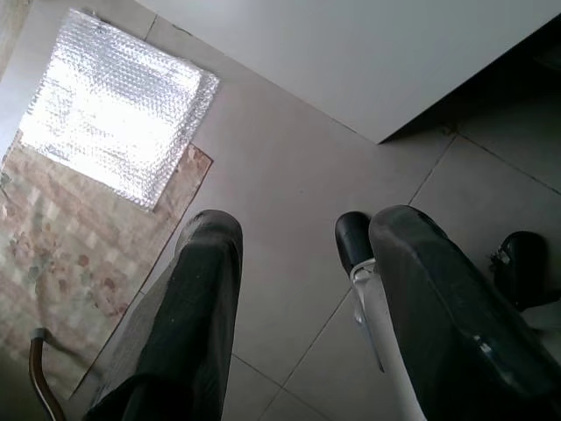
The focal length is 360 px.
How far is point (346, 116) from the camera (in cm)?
55.9
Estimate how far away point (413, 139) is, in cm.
63.4
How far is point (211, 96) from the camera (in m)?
0.670
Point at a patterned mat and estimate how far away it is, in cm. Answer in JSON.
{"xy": [79, 262], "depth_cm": 75.3}
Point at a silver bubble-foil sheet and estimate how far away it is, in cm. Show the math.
Pixel: (119, 105)
Endpoints: (80, 172), (146, 44)
Size in pixels = √((146 - 80)² + (172 - 44)²) = 144 px
Actual size ≈ 28.7 cm
Distance from the camera = focal length · actual size / size in pixels = 360 · 28.7 / 144 = 71.8 cm
